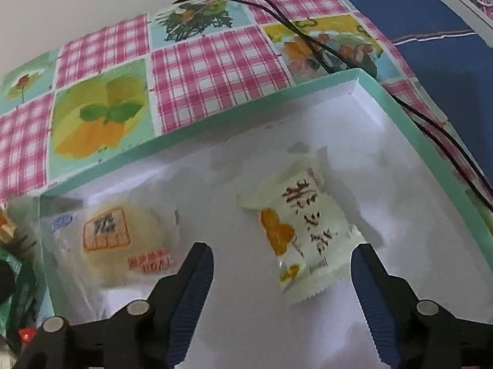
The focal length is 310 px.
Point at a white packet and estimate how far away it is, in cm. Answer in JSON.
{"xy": [311, 236], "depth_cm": 19.0}
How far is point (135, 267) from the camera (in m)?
0.156
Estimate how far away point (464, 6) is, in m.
0.419
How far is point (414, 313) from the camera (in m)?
0.071
